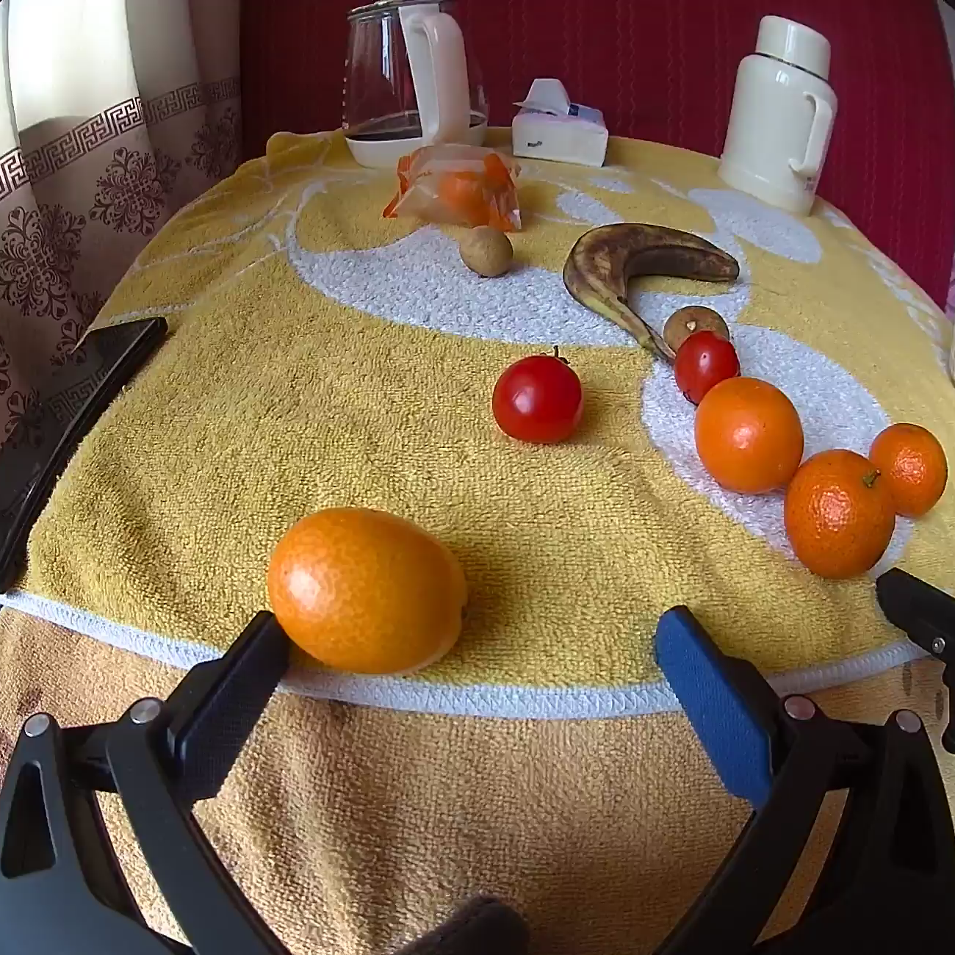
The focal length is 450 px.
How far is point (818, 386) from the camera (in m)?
0.17
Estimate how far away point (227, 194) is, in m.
0.31
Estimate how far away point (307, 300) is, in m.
0.21
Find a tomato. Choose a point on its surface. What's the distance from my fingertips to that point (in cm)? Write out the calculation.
Where the fingertips would meet: pixel (469, 602), depth ≈ 13.1 cm
Tomato: pixel (538, 389), depth ≈ 13.2 cm
Ahead = object depth − fingertip depth = 13.2 − 13.1 = 0.1 cm
Right of the fingertips ≈ 2.1 cm
Down from the fingertips ≈ -6.3 cm
Distance = √(ahead² + right² + down²) = √(0.1² + 2.1² + (-6.3)²) = 6.6 cm
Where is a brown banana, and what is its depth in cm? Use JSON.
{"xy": [607, 256], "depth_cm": 18.6}
